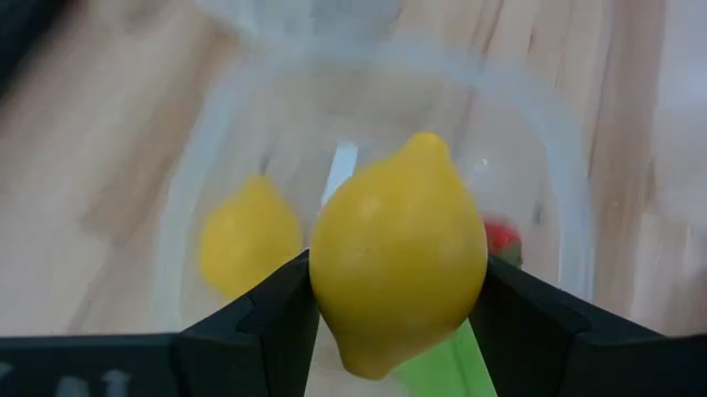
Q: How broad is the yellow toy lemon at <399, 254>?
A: My estimate is 42 millimeters.
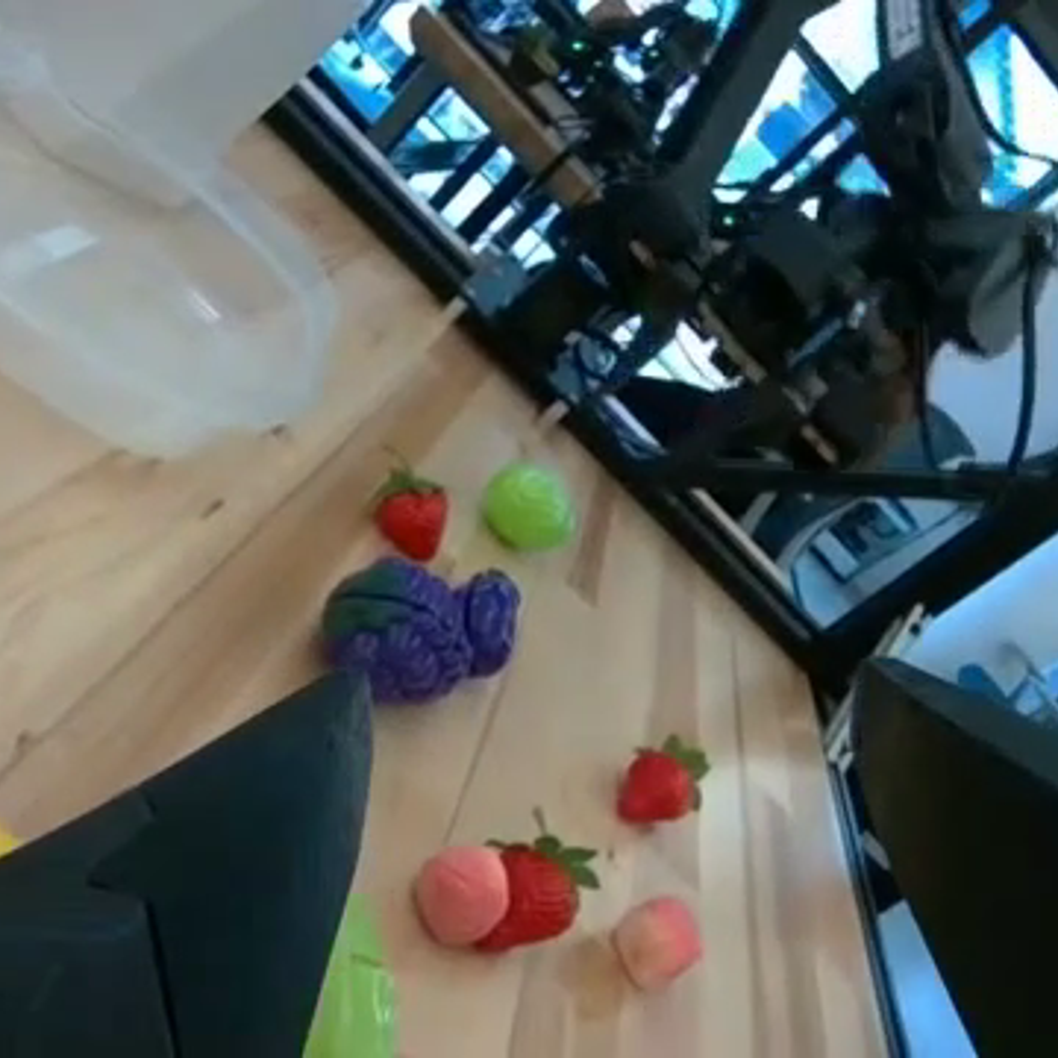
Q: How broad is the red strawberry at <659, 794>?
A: My estimate is 36 millimeters.
